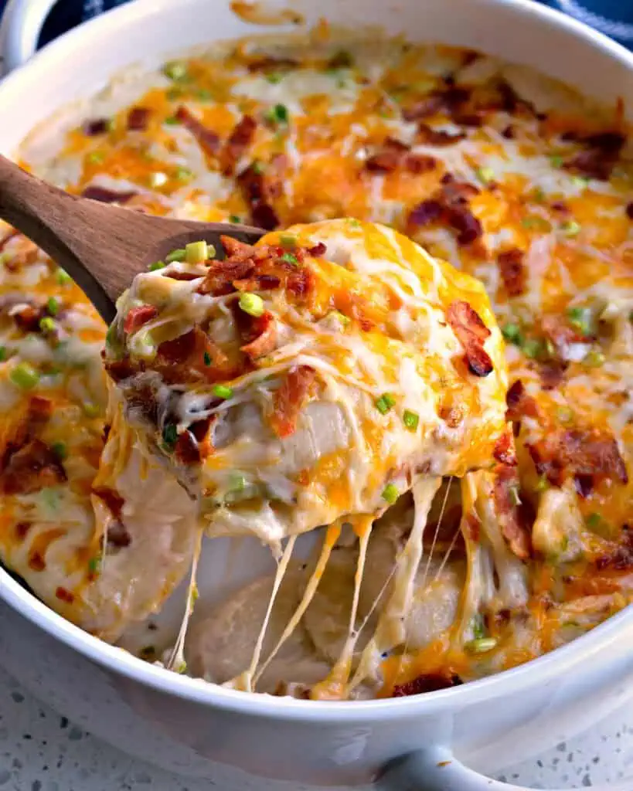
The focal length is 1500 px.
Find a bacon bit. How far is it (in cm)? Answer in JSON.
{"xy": [577, 456], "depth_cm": 39.3}
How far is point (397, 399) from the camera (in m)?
0.347
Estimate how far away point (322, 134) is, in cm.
47.1
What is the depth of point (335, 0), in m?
0.487
